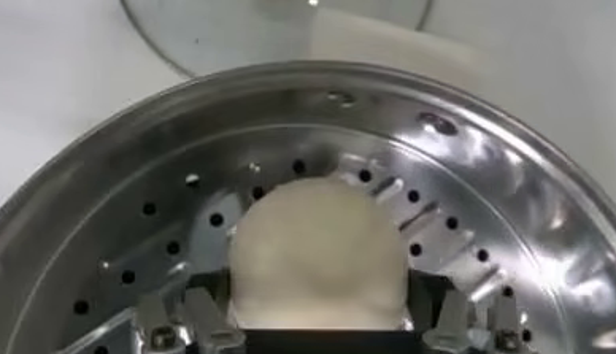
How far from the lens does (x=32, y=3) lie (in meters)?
0.412

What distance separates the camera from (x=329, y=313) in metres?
0.215

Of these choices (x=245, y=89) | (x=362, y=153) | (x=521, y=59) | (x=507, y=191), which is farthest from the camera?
(x=521, y=59)

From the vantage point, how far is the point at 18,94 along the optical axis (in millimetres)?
399

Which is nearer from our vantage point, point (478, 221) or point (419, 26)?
point (478, 221)

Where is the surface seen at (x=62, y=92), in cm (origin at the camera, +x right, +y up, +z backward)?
(-19.5, 6.7, -40.4)

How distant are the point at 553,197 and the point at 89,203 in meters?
0.203

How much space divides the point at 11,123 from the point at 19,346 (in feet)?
0.741

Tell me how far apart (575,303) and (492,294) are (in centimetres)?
3.9

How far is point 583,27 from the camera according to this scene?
48.2 cm

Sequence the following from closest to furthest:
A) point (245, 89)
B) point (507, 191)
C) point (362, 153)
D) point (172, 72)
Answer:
point (245, 89)
point (507, 191)
point (362, 153)
point (172, 72)

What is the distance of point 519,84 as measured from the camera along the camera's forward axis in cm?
46.1

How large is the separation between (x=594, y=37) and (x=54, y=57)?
0.476 metres

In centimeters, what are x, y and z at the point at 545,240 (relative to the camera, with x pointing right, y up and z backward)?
(10.9, -2.9, -24.2)

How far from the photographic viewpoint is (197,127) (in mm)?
228

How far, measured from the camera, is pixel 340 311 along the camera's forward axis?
0.214 m

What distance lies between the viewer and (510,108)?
45.5 centimetres

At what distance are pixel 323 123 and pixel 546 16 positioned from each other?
0.327m

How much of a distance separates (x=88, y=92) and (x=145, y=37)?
64 mm

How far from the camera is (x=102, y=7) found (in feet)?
1.377

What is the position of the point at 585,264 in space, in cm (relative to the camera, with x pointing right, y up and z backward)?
(11.8, -3.7, -22.5)

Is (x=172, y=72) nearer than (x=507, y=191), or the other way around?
(x=507, y=191)

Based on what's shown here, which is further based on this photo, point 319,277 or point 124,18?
point 124,18
